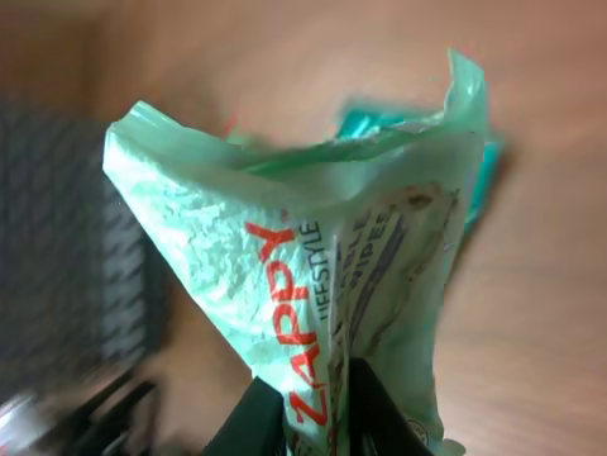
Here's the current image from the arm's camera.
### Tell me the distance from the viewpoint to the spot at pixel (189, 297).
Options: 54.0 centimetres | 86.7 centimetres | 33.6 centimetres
54.0 centimetres

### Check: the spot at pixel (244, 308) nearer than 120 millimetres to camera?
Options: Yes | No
Yes

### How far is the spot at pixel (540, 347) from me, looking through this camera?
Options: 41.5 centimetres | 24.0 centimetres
24.0 centimetres

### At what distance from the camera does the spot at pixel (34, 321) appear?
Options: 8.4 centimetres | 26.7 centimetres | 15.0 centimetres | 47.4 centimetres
47.4 centimetres

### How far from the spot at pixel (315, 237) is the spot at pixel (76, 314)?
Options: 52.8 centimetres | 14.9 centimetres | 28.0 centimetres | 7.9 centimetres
52.8 centimetres

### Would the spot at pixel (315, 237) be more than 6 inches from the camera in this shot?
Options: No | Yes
No

